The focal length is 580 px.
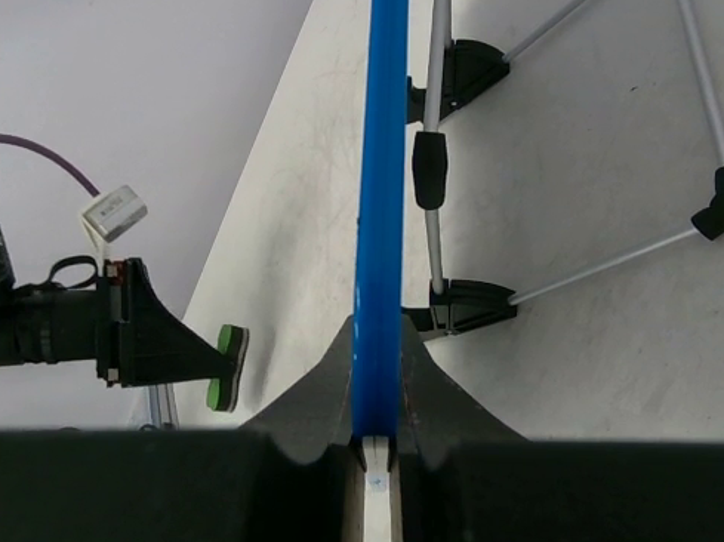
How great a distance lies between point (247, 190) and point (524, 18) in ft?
1.563

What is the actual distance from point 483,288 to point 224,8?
63.8cm

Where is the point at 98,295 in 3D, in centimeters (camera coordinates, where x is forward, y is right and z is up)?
(43.8, -19.7, -1.8)

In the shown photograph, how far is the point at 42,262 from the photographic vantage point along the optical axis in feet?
2.565

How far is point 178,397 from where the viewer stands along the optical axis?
2.392ft

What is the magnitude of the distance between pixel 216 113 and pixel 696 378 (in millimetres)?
726

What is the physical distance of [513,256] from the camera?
0.283 metres

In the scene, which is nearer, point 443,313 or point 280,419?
point 280,419

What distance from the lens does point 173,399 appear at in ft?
2.427

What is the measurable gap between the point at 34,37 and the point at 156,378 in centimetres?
48.7

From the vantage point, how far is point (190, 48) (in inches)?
29.70

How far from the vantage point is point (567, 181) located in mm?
265

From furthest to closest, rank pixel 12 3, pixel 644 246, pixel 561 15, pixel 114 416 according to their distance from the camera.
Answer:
pixel 114 416
pixel 12 3
pixel 561 15
pixel 644 246

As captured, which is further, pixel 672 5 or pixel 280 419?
pixel 672 5

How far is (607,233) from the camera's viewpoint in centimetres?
23.7

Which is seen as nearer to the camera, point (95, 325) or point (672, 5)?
point (672, 5)

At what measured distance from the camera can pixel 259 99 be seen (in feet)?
2.650

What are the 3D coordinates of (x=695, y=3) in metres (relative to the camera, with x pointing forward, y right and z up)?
(0.231, 0.138, 0.111)

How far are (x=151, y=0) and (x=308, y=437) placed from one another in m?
0.783

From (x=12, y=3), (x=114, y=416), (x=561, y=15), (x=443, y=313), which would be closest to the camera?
(x=443, y=313)

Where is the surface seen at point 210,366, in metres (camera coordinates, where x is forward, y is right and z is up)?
(0.480, -0.124, -0.078)

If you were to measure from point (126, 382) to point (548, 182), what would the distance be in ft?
1.111

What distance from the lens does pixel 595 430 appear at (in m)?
0.217
